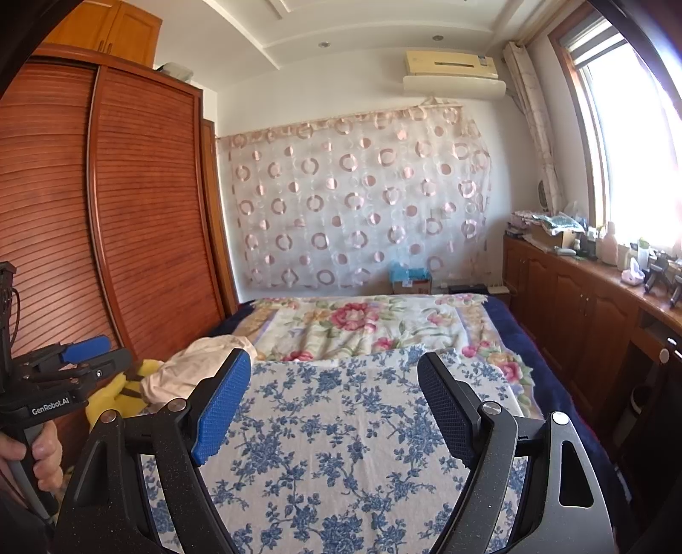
Operator: Between the blue floral cover at pixel [333, 448] and pixel [469, 320], how far is it?
Robot: 1036 millimetres
Operator: How far is pixel [305, 67] from me, looking through this camera?
Robot: 1730 millimetres
Operator: Please determine how far apart pixel [380, 76] and pixel [226, 113] are.
Robot: 1428 millimetres
Operator: Say the depth of the blue floral cover at pixel [333, 448].
Robot: 311 millimetres
Operator: What's the z-distance of pixel [469, 320] from the camera?
Robot: 1121 millimetres
Operator: Along the viewing direction, how far away is pixel [226, 113]?
Robot: 1955 millimetres
Operator: Pixel [380, 76] — depth?
Robot: 1654 millimetres
